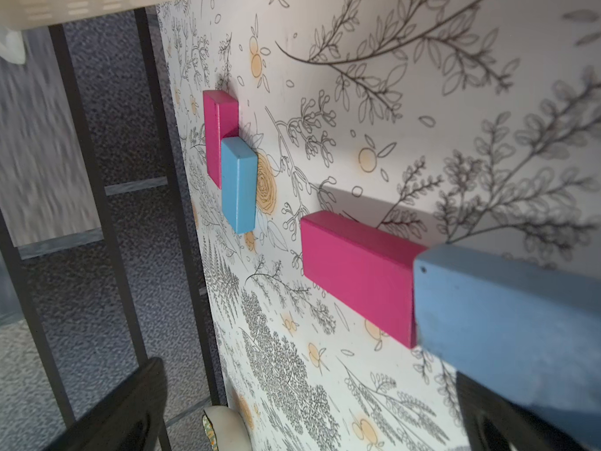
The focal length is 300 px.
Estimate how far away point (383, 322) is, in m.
0.107
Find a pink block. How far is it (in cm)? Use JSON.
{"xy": [358, 261], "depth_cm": 11.0}
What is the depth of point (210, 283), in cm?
38.4
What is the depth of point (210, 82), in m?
0.240
